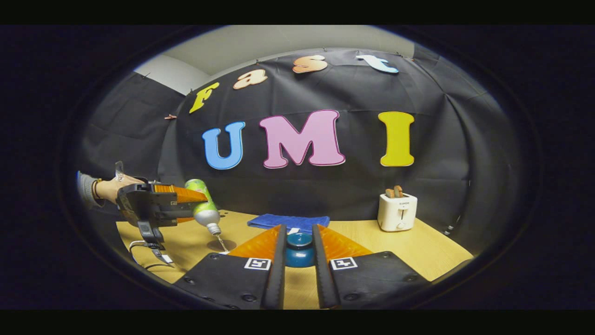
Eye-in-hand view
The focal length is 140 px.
> In this picture, how far from the camera is the blue teacup lid located at (299, 251)?
Roughly 10.8 centimeters from the viewpoint.
> In this picture, how far from the camera is the cloth located at (287, 221)?
Roughly 59.4 centimeters from the viewpoint.
> In this picture, how far from the camera is the white toaster located at (397, 211)?
Roughly 35.3 centimeters from the viewpoint.
> In this picture, how far from the camera is the point at (200, 112)?
Roughly 67.9 centimeters from the viewpoint.
